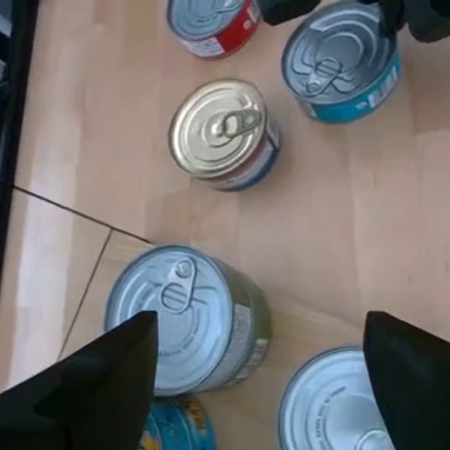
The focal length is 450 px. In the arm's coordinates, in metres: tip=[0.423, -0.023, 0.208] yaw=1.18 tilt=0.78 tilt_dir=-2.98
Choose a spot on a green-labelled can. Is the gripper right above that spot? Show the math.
Green-labelled can: pixel (187, 318)
Spot straight below the gripper: (393, 368)
Offset right in the image ≈ -0.094 m
Offset up in the image ≈ 0.026 m
Image right, in the arm's axes = (cos(yaw), sin(yaw)) = (cos(1.18), sin(1.18)) = (0.381, 0.925)
Image up, in the arm's axes = (-sin(yaw), cos(yaw)) = (-0.925, 0.381)
Move = offset right * image right + offset up * image up = -0.094 * (0.381, 0.925) + 0.026 * (-0.925, 0.381) = (-0.060, -0.077) m
Goal = tip + move = (0.423, -0.023) + (-0.060, -0.077) = (0.363, -0.100) m
Length of the move = sqrt((-0.060)^2 + (-0.077)^2) = 0.098 m
Lined up (within 0.02 m)? 0.098 >= 0.02, so no
